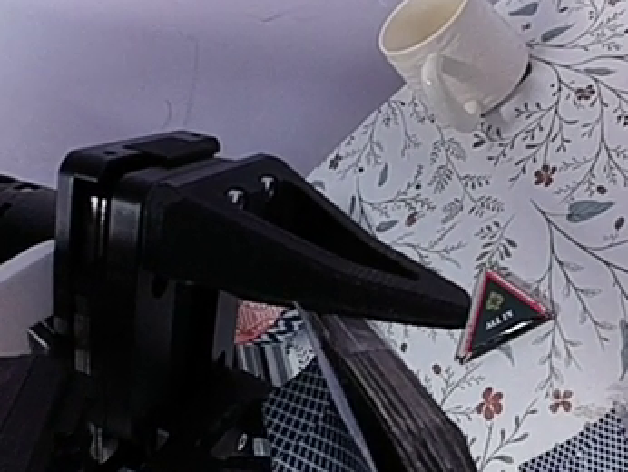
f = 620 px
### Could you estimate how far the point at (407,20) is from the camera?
494 mm

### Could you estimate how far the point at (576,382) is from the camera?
306 mm

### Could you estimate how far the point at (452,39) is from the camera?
435 mm

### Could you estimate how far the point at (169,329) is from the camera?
164 mm

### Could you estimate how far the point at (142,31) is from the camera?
585 mm

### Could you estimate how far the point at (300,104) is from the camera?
659 mm

